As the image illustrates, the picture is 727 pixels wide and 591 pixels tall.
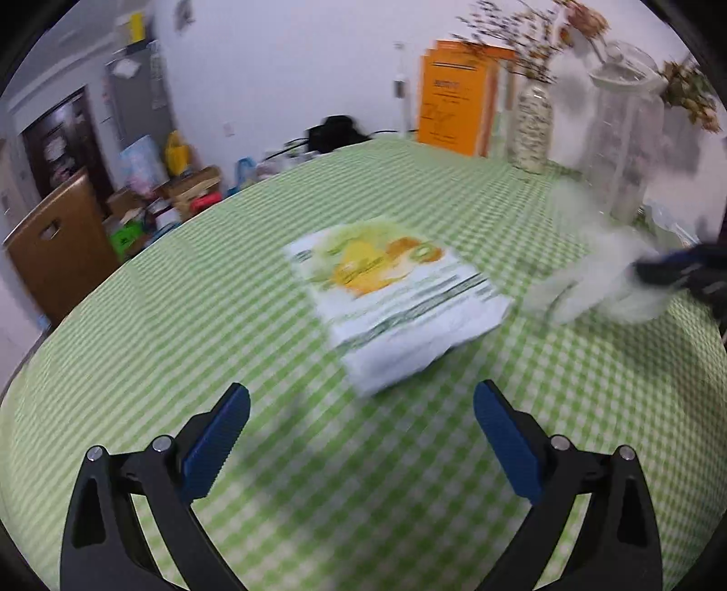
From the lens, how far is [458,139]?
46.3cm

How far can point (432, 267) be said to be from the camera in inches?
8.71

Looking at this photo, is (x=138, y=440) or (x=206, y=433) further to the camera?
(x=138, y=440)

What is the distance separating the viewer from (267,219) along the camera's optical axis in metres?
0.31

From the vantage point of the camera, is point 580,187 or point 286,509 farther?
point 580,187

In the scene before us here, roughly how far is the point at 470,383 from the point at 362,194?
0.27m

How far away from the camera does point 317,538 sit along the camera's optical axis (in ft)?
0.33

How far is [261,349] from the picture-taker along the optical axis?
182mm

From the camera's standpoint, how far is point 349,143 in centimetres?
72.7

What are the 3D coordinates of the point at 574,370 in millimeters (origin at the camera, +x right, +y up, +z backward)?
(151, -44, -151)

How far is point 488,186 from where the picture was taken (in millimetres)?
355

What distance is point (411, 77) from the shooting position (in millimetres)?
446

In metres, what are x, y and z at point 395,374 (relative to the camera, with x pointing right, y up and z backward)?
(0.021, -0.040, -0.161)

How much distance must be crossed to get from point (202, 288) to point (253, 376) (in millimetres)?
117

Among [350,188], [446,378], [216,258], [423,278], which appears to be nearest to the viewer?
[446,378]

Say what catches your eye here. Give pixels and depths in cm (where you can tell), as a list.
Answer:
- flat printed packet [395,296]: 20.5 cm
- blurred crumpled clear plastic glove [599,282]
- orange box [459,100]: 41.0 cm

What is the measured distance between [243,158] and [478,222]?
4.822 feet

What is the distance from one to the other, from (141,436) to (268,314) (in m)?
0.14
